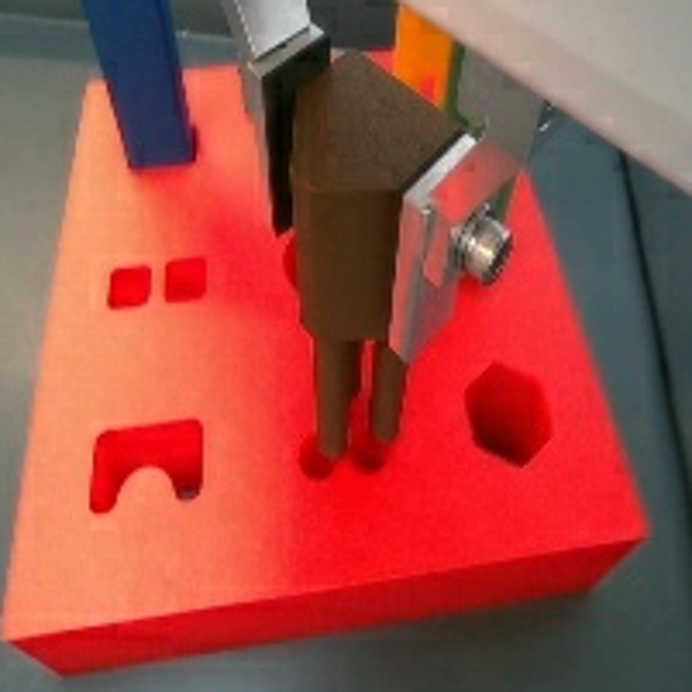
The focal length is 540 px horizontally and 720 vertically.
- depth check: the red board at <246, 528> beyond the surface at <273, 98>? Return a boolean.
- true
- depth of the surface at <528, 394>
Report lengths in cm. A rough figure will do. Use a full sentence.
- The distance from the camera to the surface at <528, 394> is 23cm.
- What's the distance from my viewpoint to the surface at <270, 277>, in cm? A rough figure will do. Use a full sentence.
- Relative to the camera, the surface at <270, 277> sits at a depth of 24cm.
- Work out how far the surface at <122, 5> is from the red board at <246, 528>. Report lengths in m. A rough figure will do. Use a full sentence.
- The straight-line distance between the surface at <122, 5> and the red board at <246, 528> is 0.17m.
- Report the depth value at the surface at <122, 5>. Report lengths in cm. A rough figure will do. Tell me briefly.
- From the lens, the surface at <122, 5> is about 22cm away.
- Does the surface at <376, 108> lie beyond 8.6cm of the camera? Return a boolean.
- true
